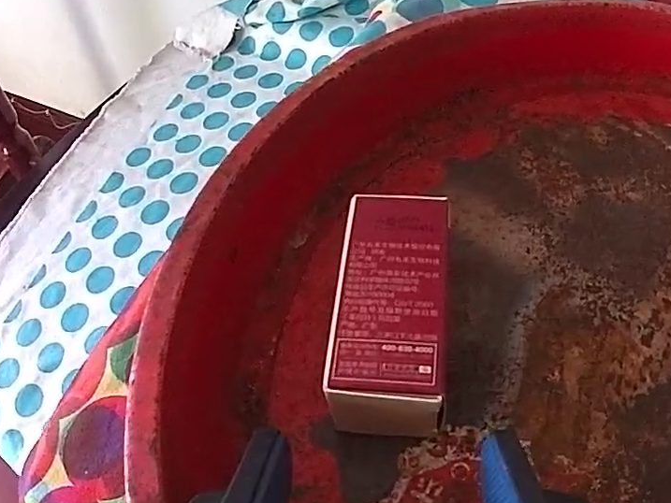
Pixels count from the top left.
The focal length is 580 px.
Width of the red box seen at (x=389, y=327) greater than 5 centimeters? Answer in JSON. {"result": false}
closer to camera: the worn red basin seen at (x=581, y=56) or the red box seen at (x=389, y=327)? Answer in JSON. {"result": "red box"}
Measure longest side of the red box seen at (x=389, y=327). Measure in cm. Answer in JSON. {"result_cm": 6.9}
